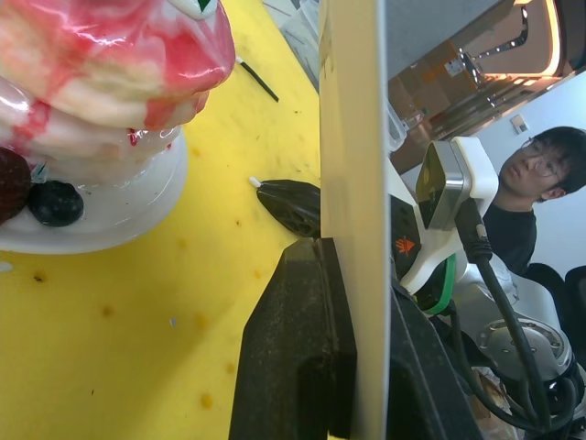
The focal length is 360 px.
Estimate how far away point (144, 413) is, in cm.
11.2
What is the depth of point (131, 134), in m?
0.113
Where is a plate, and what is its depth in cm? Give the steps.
Location: (123, 211)
Edge pixels: (89, 186), (117, 245)
Apparent size = √((117 - 89)² + (245 - 186)²) = 65 px
Physical size ≈ 2.2 cm
Distance from the camera = focal length · physical size / apparent size = 360 · 2.2 / 65 = 12.2 cm
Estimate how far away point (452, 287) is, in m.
0.230
